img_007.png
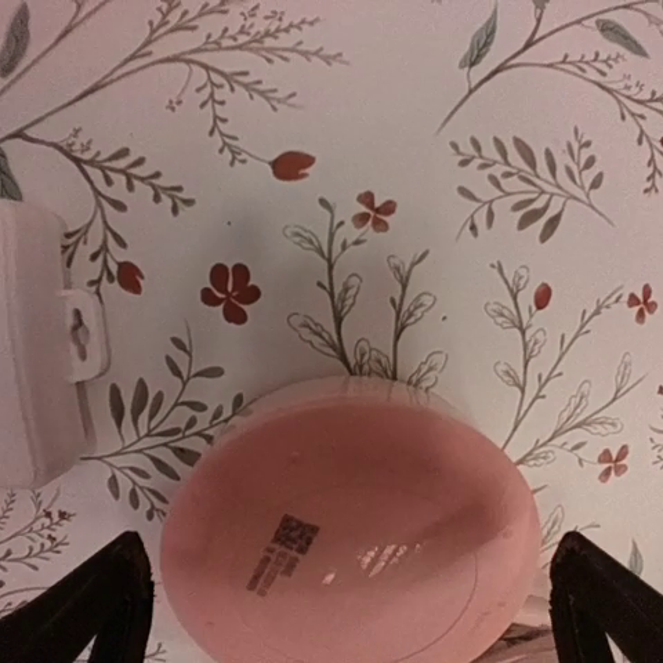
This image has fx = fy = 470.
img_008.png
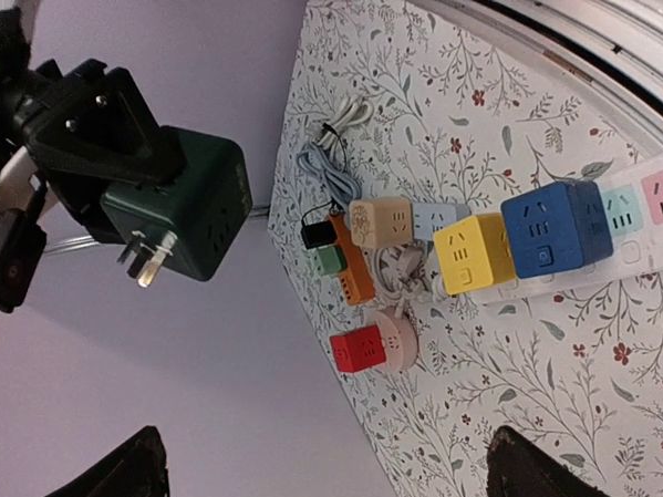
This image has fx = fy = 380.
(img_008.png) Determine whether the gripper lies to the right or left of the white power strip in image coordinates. left
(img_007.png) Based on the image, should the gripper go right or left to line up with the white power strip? left
